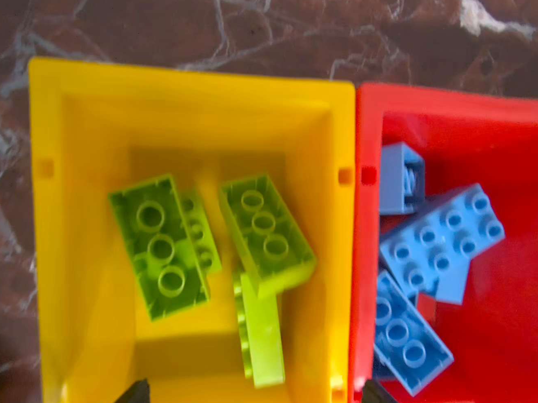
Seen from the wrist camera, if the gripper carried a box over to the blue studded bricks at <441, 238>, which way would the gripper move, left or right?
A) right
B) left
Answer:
A
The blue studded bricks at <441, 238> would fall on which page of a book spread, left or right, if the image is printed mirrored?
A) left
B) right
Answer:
A
